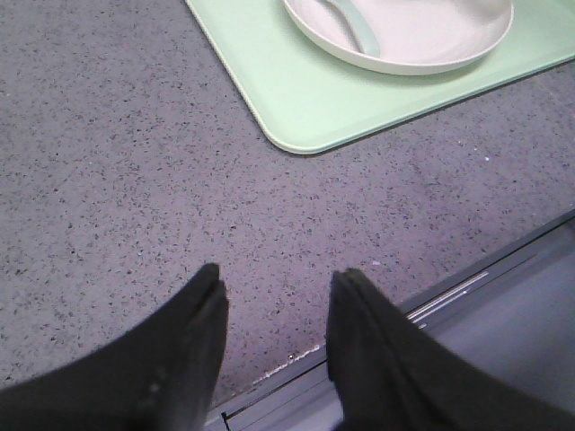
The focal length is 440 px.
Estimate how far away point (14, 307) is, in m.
0.268
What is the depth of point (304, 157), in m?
0.345
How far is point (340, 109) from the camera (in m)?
0.371
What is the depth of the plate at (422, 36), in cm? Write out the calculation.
Physical size ≈ 17.3 cm
Opposite edges: (308, 37), (503, 37)
Size in pixels = 503 − 308 = 195 px
Distance = focal length × physical size / size in pixels = 440 × 17.3 / 195 = 39.0 cm
